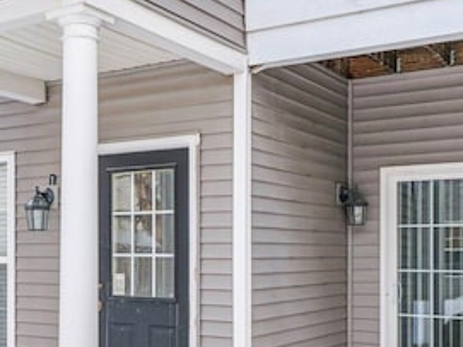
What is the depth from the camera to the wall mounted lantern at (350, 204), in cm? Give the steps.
Opposite edges: (342, 182), (360, 226)
True size parallel to the image plane ≈ 37.7 cm
Apparent size = sqrt((360 - 342)^2 + (226 - 182)^2) = 48 px
Focal length ≈ 710 px
Distance = focal length * true size / apparent size = 710 * 37.7 / 48 = 557.6 cm
